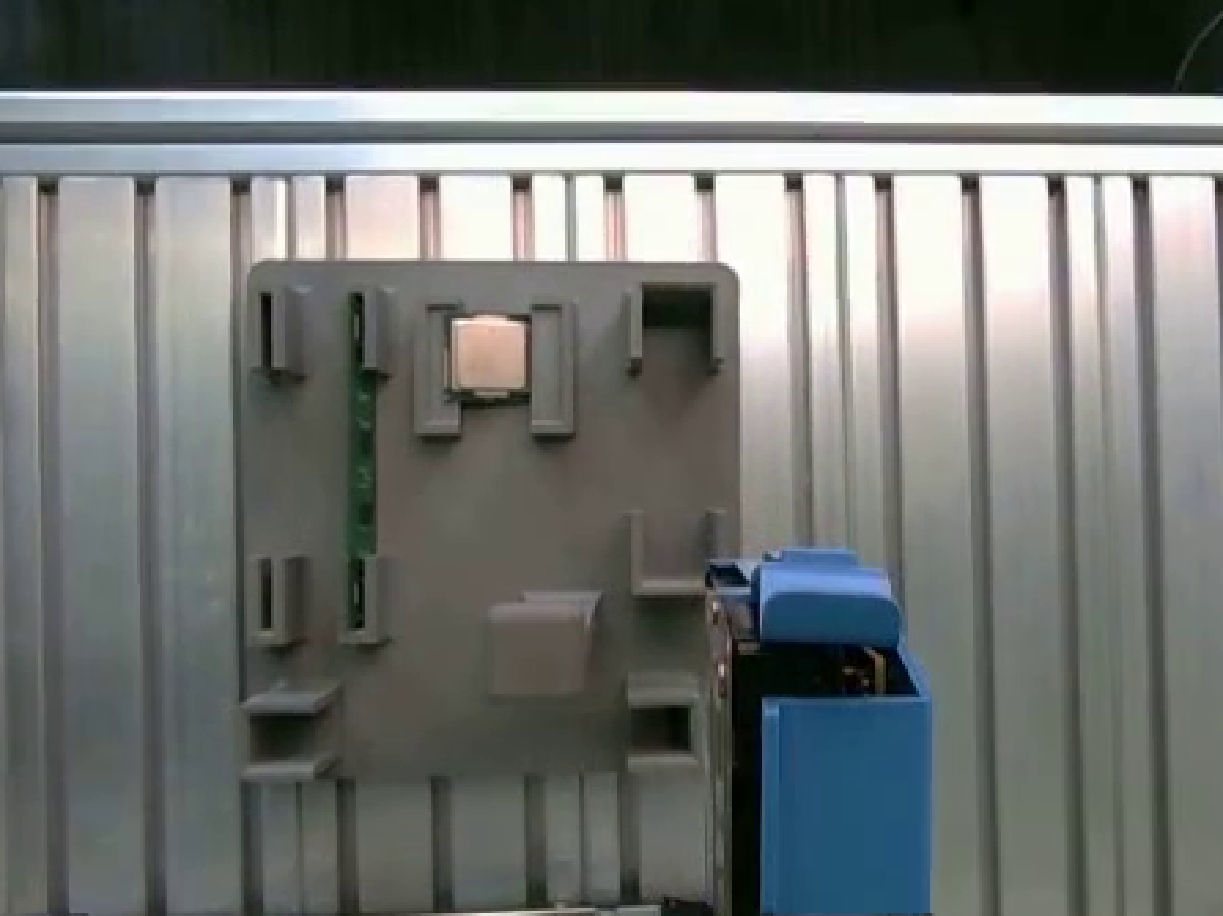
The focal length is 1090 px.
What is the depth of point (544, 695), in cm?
32.2
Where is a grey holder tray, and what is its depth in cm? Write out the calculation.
Pixel: (492, 448)
Opposite edges: (489, 264), (489, 772)
Span in pixels = 772 − 264 = 508 px
True span ≈ 21.4 cm
Depth = focal length × true span ÷ span in pixels = 1090 × 21.4 ÷ 508 = 45.9 cm
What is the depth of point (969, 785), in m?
0.479
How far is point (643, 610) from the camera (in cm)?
46.2
